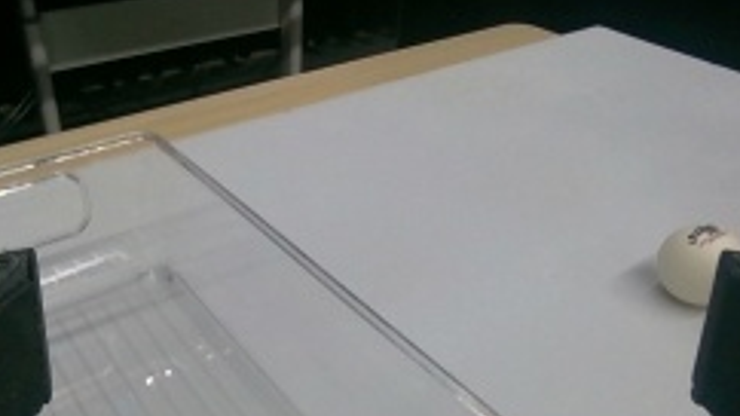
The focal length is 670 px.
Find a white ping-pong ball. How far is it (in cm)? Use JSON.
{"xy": [692, 249], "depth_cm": 32.0}
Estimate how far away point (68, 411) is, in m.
0.274
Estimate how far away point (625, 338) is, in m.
0.322
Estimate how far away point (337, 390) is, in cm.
29.0
